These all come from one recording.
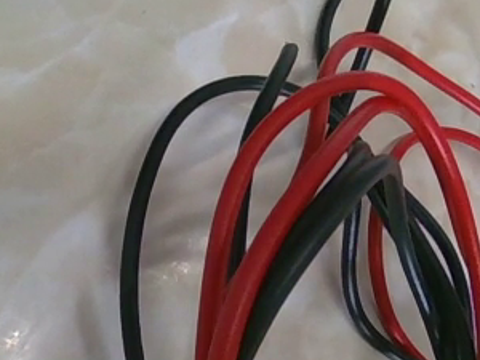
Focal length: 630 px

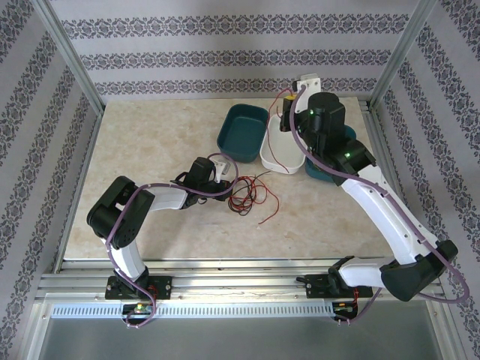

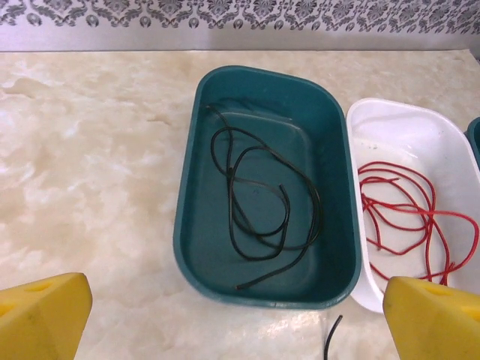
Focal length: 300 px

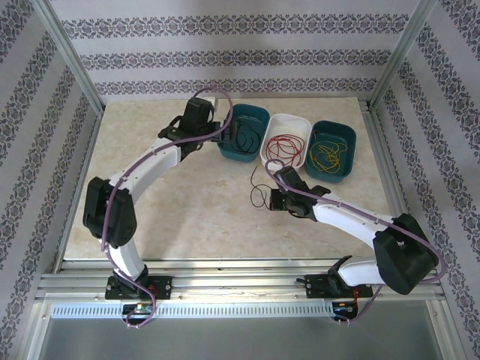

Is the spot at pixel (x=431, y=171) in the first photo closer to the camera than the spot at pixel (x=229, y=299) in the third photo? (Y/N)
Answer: Y
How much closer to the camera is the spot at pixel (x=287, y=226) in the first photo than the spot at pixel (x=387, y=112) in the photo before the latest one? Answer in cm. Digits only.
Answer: 28.4
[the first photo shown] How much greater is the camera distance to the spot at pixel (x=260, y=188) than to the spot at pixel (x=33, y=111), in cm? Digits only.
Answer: 2.2
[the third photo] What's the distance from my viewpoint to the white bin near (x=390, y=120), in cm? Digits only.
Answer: 37.4
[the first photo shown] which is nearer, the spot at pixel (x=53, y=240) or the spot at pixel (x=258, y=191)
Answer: spot at pixel (x=53, y=240)
